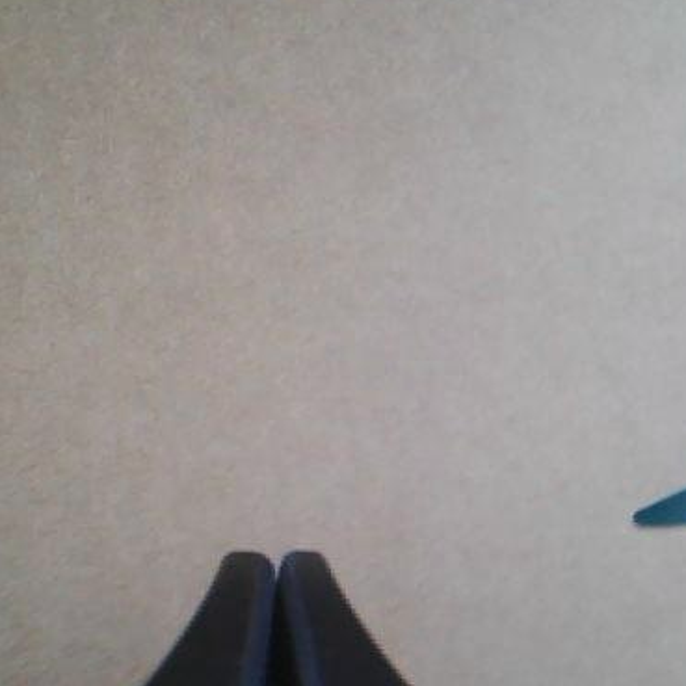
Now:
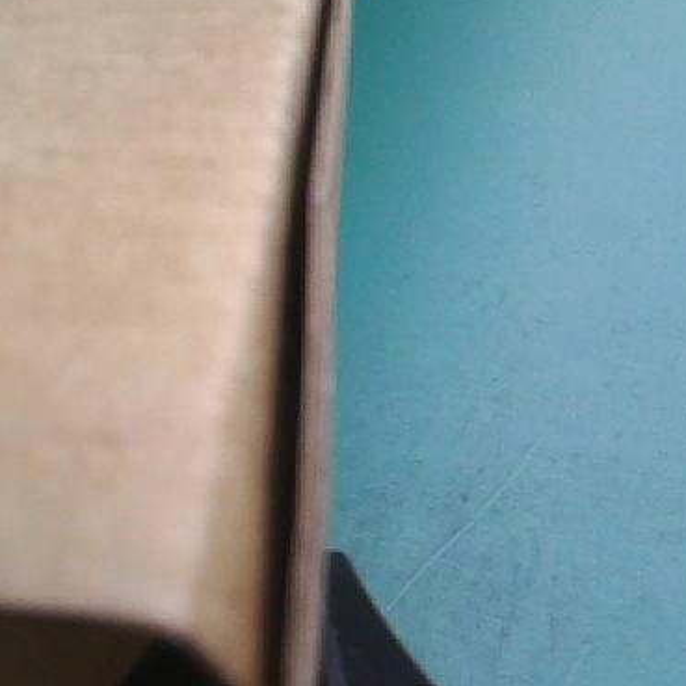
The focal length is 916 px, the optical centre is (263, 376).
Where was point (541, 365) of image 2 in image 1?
out of view
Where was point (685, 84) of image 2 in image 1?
out of view
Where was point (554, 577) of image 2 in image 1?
out of view
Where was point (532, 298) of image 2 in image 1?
out of view
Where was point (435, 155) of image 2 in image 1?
out of view
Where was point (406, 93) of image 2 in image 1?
out of view
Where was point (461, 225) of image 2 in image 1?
out of view
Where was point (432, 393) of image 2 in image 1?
out of view
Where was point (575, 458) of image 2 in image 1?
out of view
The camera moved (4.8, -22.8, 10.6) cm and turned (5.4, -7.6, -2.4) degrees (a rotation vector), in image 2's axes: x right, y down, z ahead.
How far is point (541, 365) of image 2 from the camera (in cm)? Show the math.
Match in image 1: out of view, so can't triangulate
Depth ≈ 28.0 cm
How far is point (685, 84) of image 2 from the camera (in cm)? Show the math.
Match in image 1: out of view, so can't triangulate
Depth ≈ 33.6 cm
